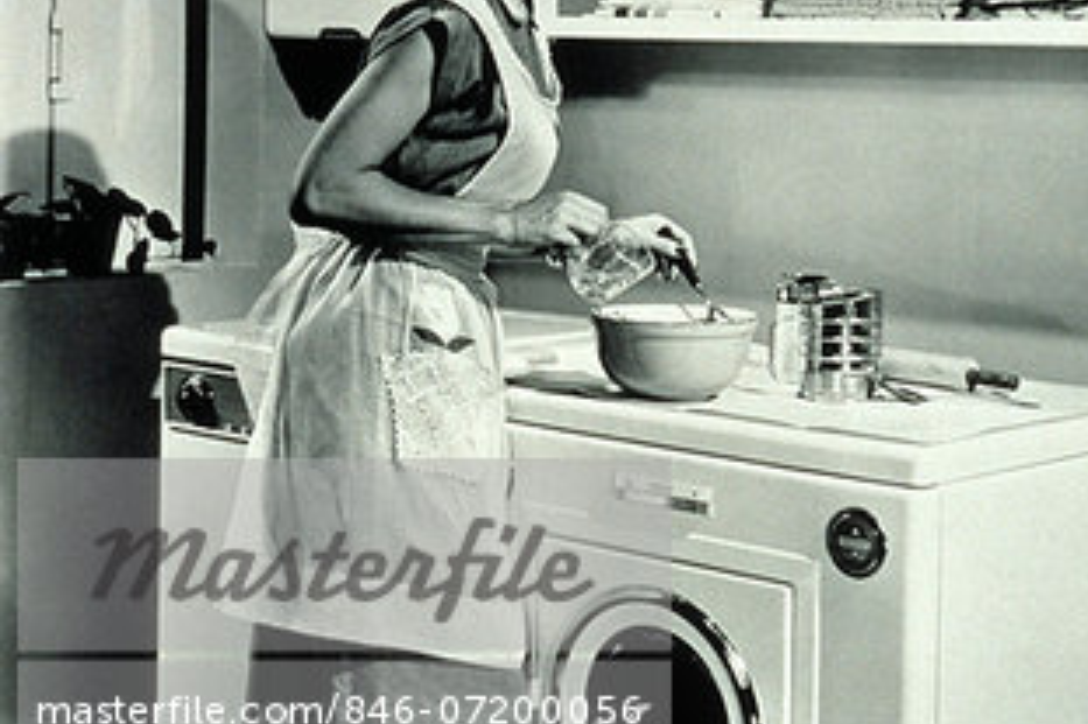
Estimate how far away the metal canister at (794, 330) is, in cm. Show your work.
Opposite edges: (815, 271), (775, 380)
Actual size: about 15.7 cm
Size in the image = sqrt((815 - 775)^2 + (380 - 271)^2) = 116 px
Focal length: about 2300 px
Distance from the camera = focal length * actual size / size in the image = 2300 * 15.7 / 116 = 311.3 cm
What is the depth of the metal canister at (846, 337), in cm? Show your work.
Opposite edges: (841, 287), (841, 402)
Actual size: about 15.2 cm
Size in the image = 402 - 287 = 115 px
Distance from the camera = focal length * actual size / size in the image = 2300 * 15.2 / 115 = 304.0 cm
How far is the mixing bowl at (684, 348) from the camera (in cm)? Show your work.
Opposite edges: (592, 324), (757, 324)
Actual size: about 21.2 cm
Size in the image = 757 - 592 = 165 px
Distance from the camera = focal length * actual size / size in the image = 2300 * 21.2 / 165 = 295.5 cm
